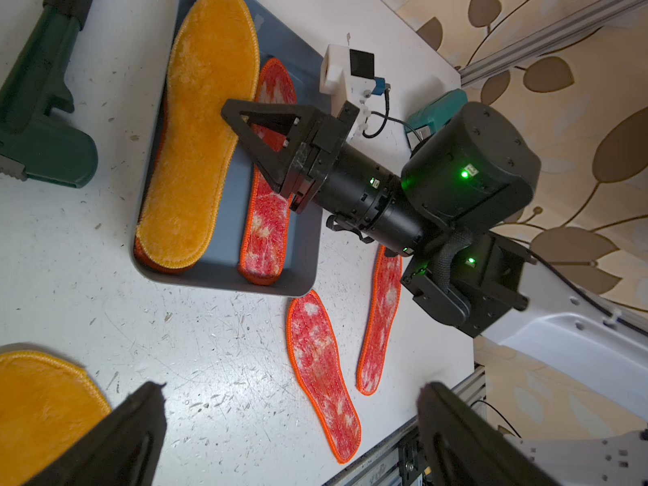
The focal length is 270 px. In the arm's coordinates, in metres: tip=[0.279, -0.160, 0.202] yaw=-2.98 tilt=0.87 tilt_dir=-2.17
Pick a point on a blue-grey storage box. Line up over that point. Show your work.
Blue-grey storage box: pixel (227, 283)
Where the gripper would land: (159, 323)
Error right in the picture ≈ 0.061 m
Error up in the picture ≈ 0.032 m
Picture right, in the arm's axes = (cos(yaw), sin(yaw)) = (cos(-2.98), sin(-2.98)) = (-0.987, -0.161)
Picture up, in the arm's axes = (-sin(yaw), cos(yaw)) = (0.161, -0.987)
Move = error right × picture right + error up × picture up = 0.061 × (-0.987, -0.161) + 0.032 × (0.161, -0.987) = (-0.055, -0.041) m
Goal = tip + move = (0.279, -0.160) + (-0.055, -0.041) = (0.224, -0.201) m
Distance to move = √((-0.055)² + (-0.041)²) = 0.069 m
Lined up before the move (within 0.02 m)? 0.069 ≥ 0.02, so no
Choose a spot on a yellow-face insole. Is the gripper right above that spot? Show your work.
Yellow-face insole: pixel (197, 147)
Where the gripper would land: (159, 323)
Error right in the picture ≈ 0.015 m
Error up in the picture ≈ 0.143 m
Picture right, in the arm's axes = (cos(yaw), sin(yaw)) = (cos(-2.98), sin(-2.98)) = (-0.987, -0.161)
Picture up, in the arm's axes = (-sin(yaw), cos(yaw)) = (0.161, -0.987)
Move = error right × picture right + error up × picture up = 0.015 × (-0.987, -0.161) + 0.143 × (0.161, -0.987) = (0.008, -0.144) m
Goal = tip + move = (0.279, -0.160) + (0.008, -0.144) = (0.287, -0.304) m
Distance to move = √(0.008² + (-0.144)²) = 0.144 m
Lined up (within 0.02 m)? 0.144 ≥ 0.02, so no
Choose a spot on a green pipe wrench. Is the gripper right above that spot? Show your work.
Green pipe wrench: pixel (33, 126)
Where the gripper would land: (159, 323)
Error right in the picture ≈ -0.090 m
Error up in the picture ≈ 0.133 m
Picture right, in the arm's axes = (cos(yaw), sin(yaw)) = (cos(-2.98), sin(-2.98)) = (-0.987, -0.161)
Picture up, in the arm's axes = (-sin(yaw), cos(yaw)) = (0.161, -0.987)
Move = error right × picture right + error up × picture up = -0.090 × (-0.987, -0.161) + 0.133 × (0.161, -0.987) = (0.110, -0.117) m
Goal = tip + move = (0.279, -0.160) + (0.110, -0.117) = (0.389, -0.277) m
Distance to move = √(0.110² + (-0.117)²) = 0.161 m
Lined up (within 0.02 m)? 0.161 ≥ 0.02, so no
